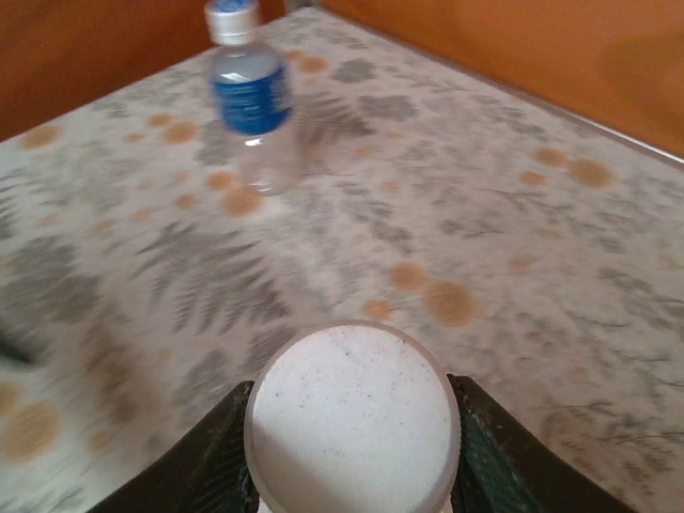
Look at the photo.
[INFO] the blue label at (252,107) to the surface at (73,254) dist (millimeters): 214
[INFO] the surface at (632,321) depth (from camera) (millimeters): 295
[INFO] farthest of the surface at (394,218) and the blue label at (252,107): surface at (394,218)
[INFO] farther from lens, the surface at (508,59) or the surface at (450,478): surface at (508,59)
